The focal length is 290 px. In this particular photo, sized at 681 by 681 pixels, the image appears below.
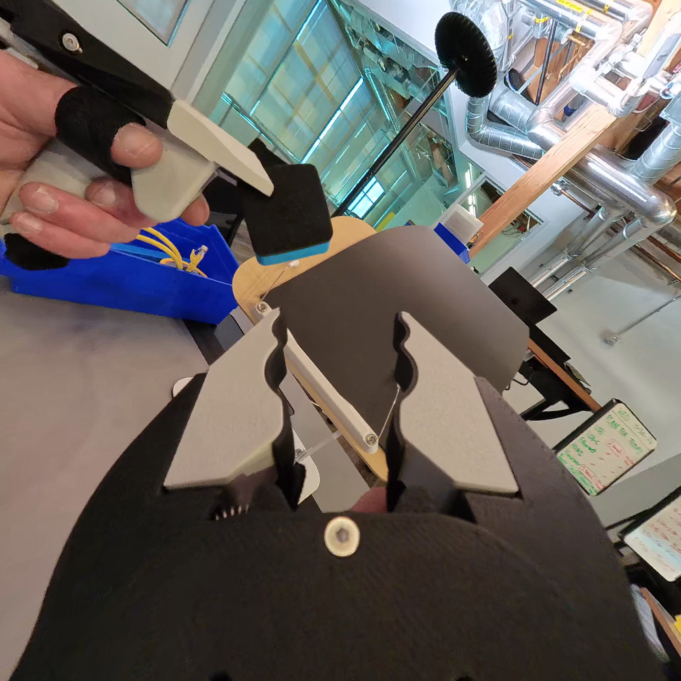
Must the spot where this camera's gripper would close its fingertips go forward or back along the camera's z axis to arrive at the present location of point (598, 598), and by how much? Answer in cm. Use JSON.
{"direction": "back", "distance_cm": 10.6}

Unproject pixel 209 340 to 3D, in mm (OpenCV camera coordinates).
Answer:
(-230, 0, 501)

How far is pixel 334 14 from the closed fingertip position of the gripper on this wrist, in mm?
6361

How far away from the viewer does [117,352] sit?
0.365 m

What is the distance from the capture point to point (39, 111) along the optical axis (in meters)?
0.126

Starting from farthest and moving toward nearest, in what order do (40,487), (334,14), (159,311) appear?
(334,14) → (159,311) → (40,487)

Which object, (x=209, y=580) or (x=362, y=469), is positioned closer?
(x=209, y=580)

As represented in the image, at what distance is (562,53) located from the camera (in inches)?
106.75

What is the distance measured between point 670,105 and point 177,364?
2765 mm

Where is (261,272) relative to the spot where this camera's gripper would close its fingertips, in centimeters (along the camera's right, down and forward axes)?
(-10.1, -7.2, 21.5)

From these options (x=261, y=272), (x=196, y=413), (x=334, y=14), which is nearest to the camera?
(x=196, y=413)

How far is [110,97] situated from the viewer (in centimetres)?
13.0

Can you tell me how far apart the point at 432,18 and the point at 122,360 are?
3839 millimetres

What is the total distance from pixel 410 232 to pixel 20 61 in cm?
45.8

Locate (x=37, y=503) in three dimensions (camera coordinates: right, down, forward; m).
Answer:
(-0.242, 0.130, 0.228)

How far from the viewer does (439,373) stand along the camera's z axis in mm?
92

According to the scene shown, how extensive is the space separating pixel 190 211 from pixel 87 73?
0.234 feet

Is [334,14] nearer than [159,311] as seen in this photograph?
No

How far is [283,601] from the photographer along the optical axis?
0.042 m

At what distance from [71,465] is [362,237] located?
421 millimetres

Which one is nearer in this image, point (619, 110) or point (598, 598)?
point (598, 598)

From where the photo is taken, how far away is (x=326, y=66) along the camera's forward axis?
4710 mm

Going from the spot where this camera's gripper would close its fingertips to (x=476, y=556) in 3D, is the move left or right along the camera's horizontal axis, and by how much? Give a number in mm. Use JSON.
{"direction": "right", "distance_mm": 22}

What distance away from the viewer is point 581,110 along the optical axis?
7.849 feet

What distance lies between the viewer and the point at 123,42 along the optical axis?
341.1 centimetres

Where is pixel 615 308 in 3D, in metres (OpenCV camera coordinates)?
(3.332, -0.394, 3.466)

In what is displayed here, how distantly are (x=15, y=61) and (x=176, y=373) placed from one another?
0.344 m
